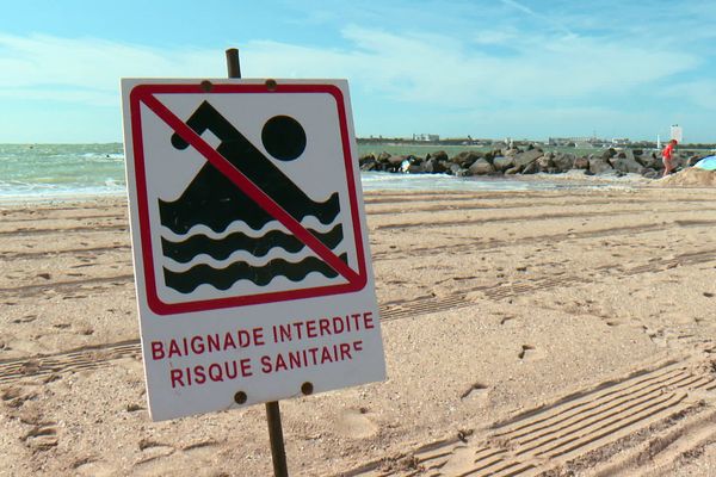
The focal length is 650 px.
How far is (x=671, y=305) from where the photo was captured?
5207 mm

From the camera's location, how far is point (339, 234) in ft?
6.68

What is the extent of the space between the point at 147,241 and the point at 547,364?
284 cm

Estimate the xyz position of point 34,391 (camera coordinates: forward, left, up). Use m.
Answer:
(3.52, 1.75, -0.83)

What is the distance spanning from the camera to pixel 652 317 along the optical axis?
4.89 m

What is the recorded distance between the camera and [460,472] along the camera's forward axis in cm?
276

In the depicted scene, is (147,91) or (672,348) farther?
(672,348)

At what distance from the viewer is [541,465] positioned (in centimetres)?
282

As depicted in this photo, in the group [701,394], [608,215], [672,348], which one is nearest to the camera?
[701,394]

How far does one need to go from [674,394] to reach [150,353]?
2898 mm

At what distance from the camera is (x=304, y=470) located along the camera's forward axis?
2.80 metres

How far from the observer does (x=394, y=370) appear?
3.90m

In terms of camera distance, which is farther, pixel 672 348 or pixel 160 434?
pixel 672 348

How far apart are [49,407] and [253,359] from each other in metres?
1.97

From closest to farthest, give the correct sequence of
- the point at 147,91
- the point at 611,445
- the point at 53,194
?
the point at 147,91 → the point at 611,445 → the point at 53,194

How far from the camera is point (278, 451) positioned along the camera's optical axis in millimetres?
2094

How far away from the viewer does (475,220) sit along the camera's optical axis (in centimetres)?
1067

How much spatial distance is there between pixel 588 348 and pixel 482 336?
69 centimetres

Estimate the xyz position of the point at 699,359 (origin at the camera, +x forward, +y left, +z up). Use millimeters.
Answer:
(4012, -2104, -745)

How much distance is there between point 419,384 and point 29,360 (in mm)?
2387

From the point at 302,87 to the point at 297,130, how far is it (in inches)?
5.2

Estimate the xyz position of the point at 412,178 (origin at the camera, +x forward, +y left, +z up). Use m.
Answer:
(27.61, -2.30, 2.55)
